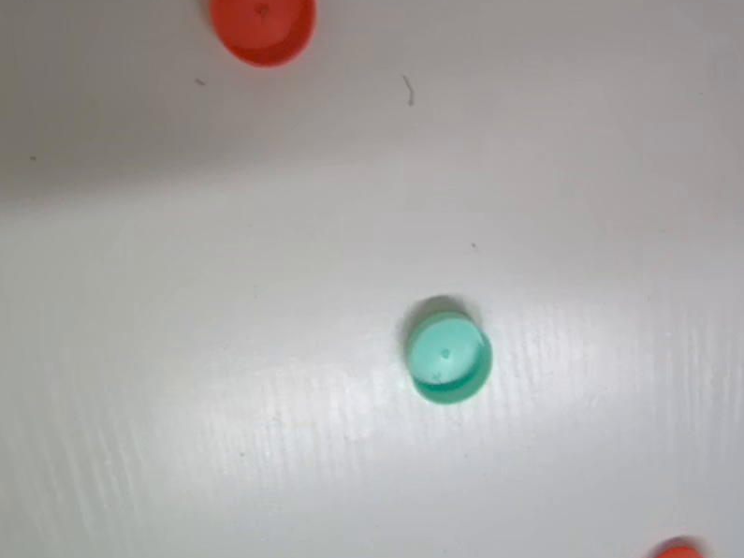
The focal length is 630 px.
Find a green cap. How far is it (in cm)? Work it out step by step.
Pixel: (444, 352)
Opposite edges: (432, 314), (465, 399)
Apparent size = sqrt((465 - 432)^2 + (399 - 314)^2) = 91 px
Actual size ≈ 2.9 cm
Distance = focal length * actual size / apparent size = 630 * 2.9 / 91 = 20.1 cm
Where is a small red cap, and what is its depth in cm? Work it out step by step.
Pixel: (264, 5)
Opposite edges: (210, 7), (315, 7)
Apparent size = 315 - 210 = 105 px
Actual size ≈ 2.7 cm
Distance = focal length * actual size / apparent size = 630 * 2.7 / 105 = 16.2 cm
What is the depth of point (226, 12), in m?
0.16
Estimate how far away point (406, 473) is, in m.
0.20
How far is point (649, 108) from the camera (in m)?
0.19
